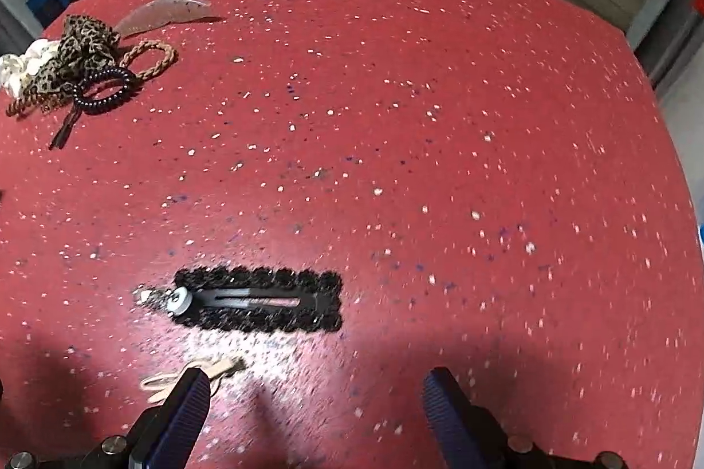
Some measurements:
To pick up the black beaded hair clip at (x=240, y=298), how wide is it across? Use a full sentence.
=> From the image, the width of the black beaded hair clip at (x=240, y=298) is estimated at 0.029 meters.
